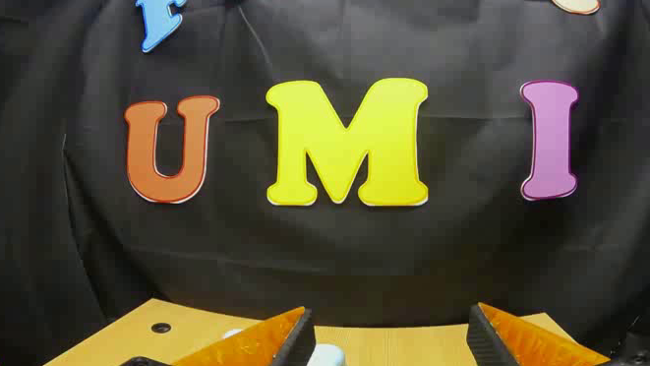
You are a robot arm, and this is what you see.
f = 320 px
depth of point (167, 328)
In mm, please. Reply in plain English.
The camera is 618 mm from point (167, 328).

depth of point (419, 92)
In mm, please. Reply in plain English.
The camera is 571 mm from point (419, 92).

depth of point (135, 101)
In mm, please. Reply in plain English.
The camera is 714 mm from point (135, 101).

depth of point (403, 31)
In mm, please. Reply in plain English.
The camera is 575 mm from point (403, 31).

